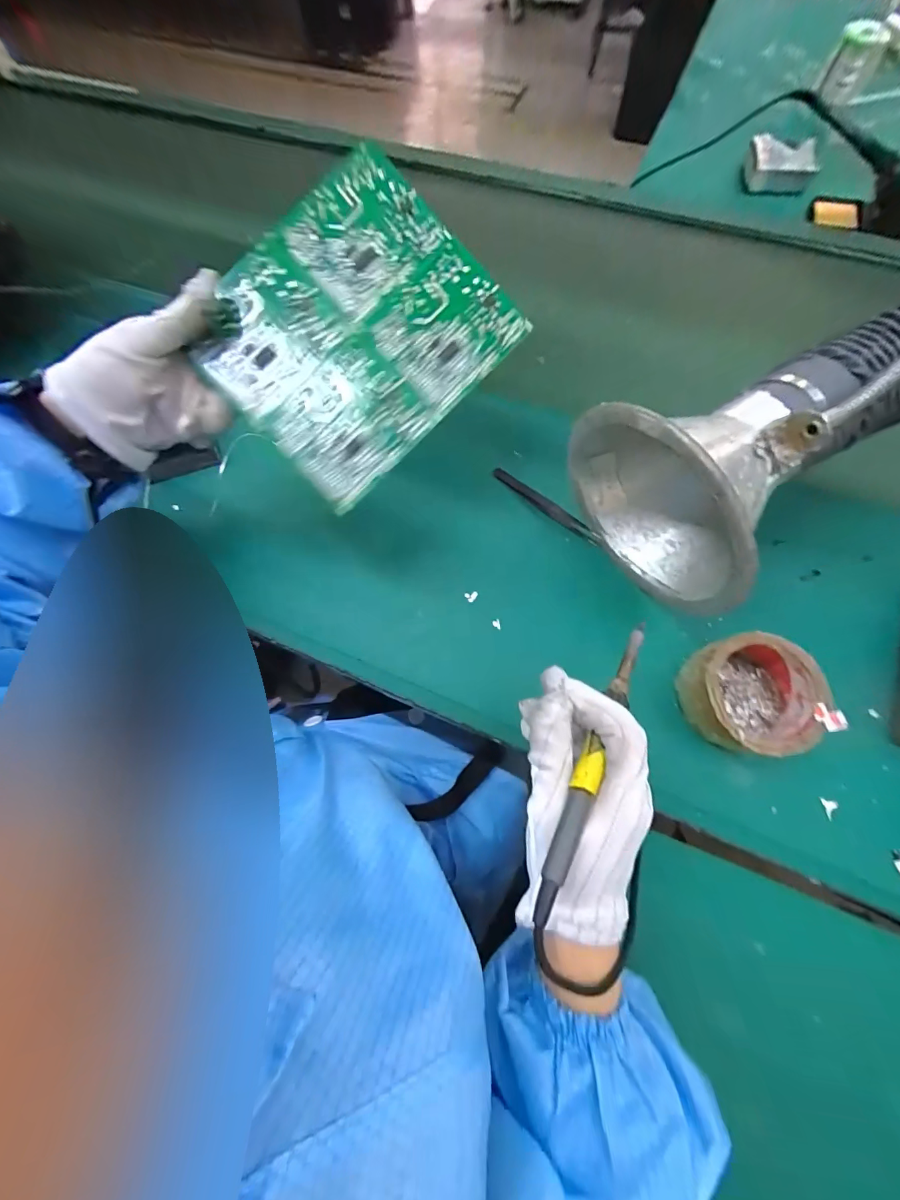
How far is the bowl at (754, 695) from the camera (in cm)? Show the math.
Edges: (677, 694), (832, 695)
Real span ≈ 12.3 cm
Span in pixels = √((832 − 677)² + (695 − 694)²) = 155 px
Focal length ≈ 420 px
Depth = focal length × real span ÷ span in pixels = 420 × 12.3 ÷ 155 = 33.3 cm
